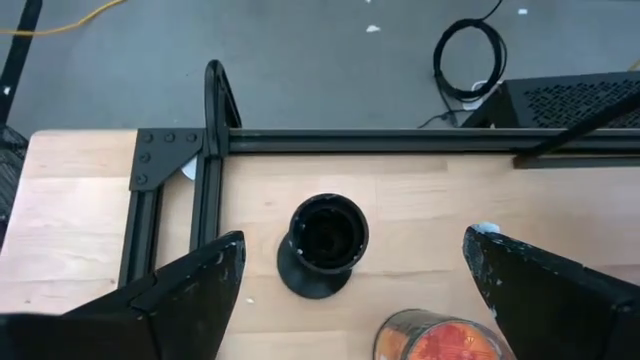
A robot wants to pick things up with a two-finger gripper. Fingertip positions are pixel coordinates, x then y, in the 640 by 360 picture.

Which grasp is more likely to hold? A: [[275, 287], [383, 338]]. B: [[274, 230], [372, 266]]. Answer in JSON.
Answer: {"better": "B", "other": "slips"}

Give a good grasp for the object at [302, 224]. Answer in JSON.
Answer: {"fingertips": [[275, 217], [376, 265]]}

